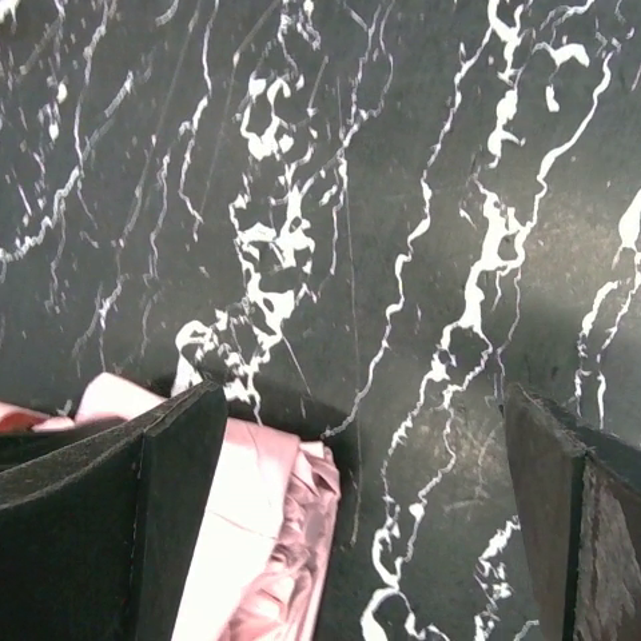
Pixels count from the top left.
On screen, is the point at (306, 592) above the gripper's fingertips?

No.

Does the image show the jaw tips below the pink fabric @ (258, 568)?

No.

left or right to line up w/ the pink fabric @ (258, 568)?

Left.

